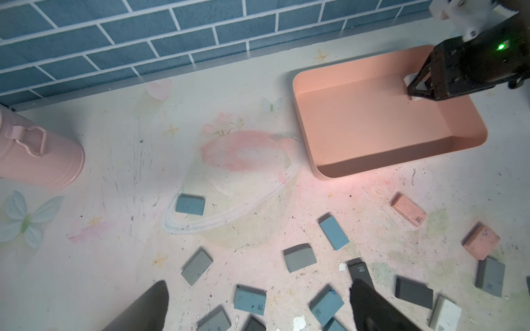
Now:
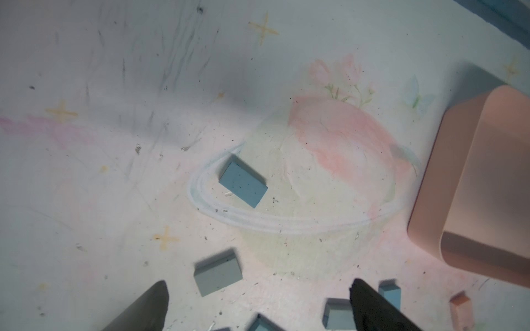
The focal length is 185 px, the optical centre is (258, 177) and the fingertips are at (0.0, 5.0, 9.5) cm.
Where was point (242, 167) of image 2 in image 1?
[185, 197]
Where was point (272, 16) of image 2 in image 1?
[174, 122]
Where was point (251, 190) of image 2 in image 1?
[194, 205]
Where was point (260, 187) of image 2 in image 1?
[199, 201]
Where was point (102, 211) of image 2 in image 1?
[123, 261]
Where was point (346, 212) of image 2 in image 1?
[263, 188]
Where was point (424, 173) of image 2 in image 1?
[303, 137]
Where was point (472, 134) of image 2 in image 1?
[298, 103]
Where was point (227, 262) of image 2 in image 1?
[197, 255]
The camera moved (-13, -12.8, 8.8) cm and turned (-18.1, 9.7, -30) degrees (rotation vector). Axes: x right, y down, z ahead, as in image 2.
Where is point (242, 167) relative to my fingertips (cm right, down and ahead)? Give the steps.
In image 1: (185, 197)
Lens distortion: small
Without the rotation = (185, 197) rotated by (18.1, -9.7, 30) degrees = (158, 85)
Shift in x = 158 - 242 = -84 px
Pixels from centre = 158 - 258 = -100 px
Depth = (focal length · move right - pixels from centre · move ahead) / shift = (185 · (-13) - (-100) · 8.8) / (-84) = (-2405 - (-880)) / (-84) = -1525 / (-84) = 18.2 cm
Right of the camera = (x - centre x) · depth / focal length = (242 - 258) · 18.2 / 185 = -1.6 cm
Down from the camera = (y - centre y) · depth / focal length = (167 - 177) · 18.2 / 185 = -1.0 cm
Offset = (right, down, depth) - fingertips = (-1.6, -1.0, 18.2) - (0.0, 5.0, 9.5) = (-1.6, -6.0, 8.7) cm
Between the fingers? no
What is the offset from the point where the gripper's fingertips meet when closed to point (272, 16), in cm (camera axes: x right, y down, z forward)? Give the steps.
In image 1: (174, 122)
Lens distortion: small
Without the rotation = (174, 122) rotated by (18.1, -9.7, 30) degrees = (181, -17)
Shift in x = 181 - 272 = -91 px
Pixels from centre = 181 - 258 = -77 px
Depth = (focal length · move right - pixels from centre · move ahead) / shift = (185 · (-13) - (-77) · 8.8) / (-91) = (-2405 - (-677.6)) / (-91) = -1727.4 / (-91) = 19.0 cm
Right of the camera ≈ 1.4 cm
Down from the camera ≈ -15.5 cm
Offset = (right, down, depth) - fingertips = (1.4, -15.5, 19.0) - (0.0, 5.0, 9.5) = (1.4, -20.5, 9.5) cm
Between the fingers? no
